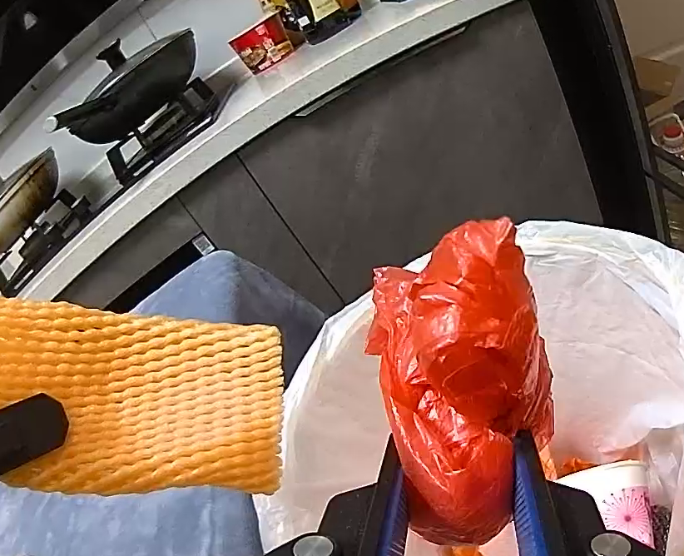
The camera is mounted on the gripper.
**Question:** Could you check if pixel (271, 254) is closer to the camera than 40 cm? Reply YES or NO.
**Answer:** NO

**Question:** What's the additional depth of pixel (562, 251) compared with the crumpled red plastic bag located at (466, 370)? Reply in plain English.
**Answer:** About 17.6 cm further away.

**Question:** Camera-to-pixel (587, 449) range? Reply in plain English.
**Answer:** Its depth is about 37.8 cm.

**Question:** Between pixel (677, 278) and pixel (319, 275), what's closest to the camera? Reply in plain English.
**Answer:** The nearer one is pixel (677, 278).

